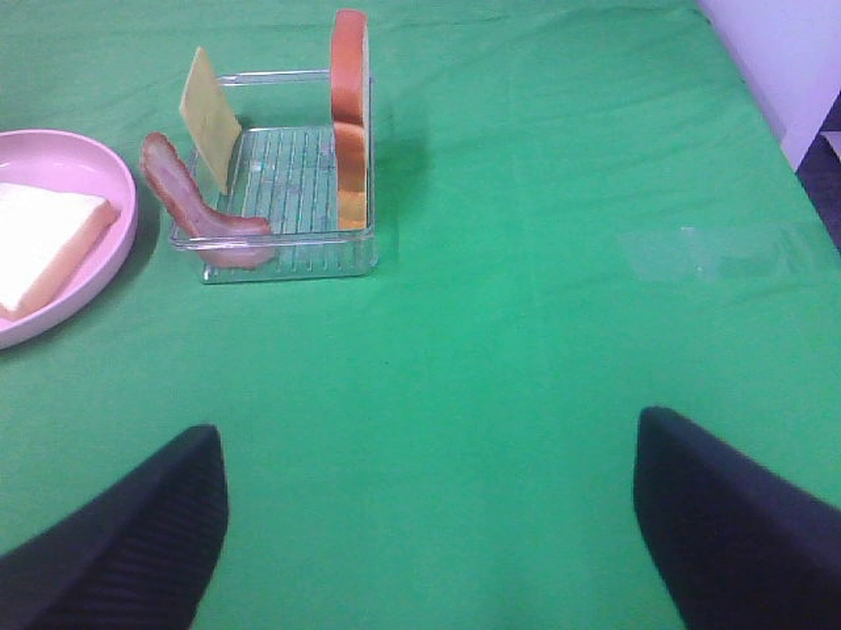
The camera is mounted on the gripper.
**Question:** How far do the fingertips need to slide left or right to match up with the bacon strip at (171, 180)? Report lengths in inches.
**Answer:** 6.1 inches to the left

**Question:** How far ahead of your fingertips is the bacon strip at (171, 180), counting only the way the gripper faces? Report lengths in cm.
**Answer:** 32.9 centimeters

